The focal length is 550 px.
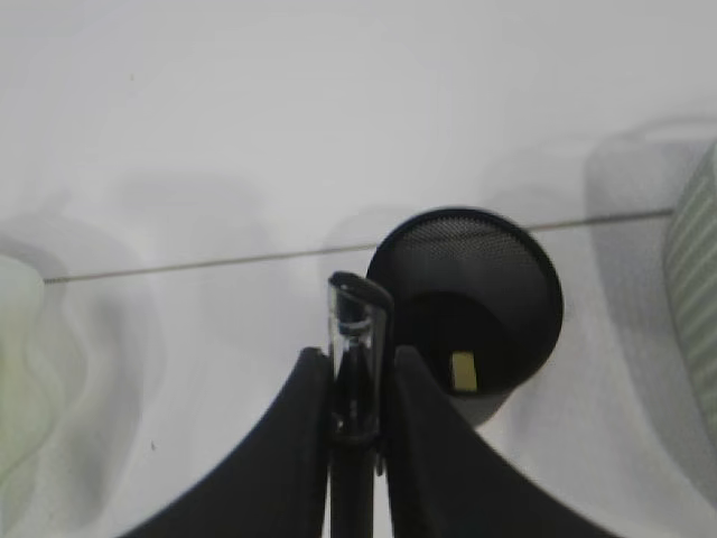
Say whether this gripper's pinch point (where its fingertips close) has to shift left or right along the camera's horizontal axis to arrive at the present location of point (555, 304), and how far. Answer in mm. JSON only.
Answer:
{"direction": "right", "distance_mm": 81}

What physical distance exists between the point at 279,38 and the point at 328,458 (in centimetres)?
38.2

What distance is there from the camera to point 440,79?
1.300ft

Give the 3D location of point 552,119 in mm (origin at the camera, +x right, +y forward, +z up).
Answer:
(131, 376, 87)

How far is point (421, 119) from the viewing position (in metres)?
0.384

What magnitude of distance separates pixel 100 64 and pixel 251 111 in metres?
0.130

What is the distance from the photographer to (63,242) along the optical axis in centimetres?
36.4

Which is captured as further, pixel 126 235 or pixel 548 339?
pixel 126 235

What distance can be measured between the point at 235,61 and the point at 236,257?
0.161 m

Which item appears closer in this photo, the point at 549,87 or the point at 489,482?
the point at 489,482

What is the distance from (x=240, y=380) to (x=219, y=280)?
0.065 meters

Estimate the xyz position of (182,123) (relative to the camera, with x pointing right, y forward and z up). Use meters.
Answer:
(-0.129, 0.397, 0.089)

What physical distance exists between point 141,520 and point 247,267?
0.150 m

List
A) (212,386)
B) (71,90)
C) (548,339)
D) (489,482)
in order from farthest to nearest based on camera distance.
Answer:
(71,90), (212,386), (548,339), (489,482)

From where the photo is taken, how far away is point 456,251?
10.38 inches

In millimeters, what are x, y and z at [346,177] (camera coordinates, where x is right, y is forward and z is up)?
(-10, 371, 47)

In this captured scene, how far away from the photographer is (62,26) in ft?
1.452

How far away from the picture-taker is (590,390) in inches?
11.92

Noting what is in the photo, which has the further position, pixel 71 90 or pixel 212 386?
pixel 71 90

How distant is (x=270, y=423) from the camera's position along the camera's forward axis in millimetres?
86

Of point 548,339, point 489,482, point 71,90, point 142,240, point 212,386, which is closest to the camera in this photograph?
point 489,482

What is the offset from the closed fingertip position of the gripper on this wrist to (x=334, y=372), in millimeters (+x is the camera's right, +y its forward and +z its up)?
(-4, -15, 1)

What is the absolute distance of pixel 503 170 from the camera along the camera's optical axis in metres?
0.364

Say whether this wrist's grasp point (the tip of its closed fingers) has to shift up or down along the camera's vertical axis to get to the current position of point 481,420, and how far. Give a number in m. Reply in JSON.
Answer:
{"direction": "down", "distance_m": 0.068}

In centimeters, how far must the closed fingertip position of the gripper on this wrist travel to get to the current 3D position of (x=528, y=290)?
14.9

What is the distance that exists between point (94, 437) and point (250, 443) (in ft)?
0.912

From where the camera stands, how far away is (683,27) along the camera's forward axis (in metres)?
0.397
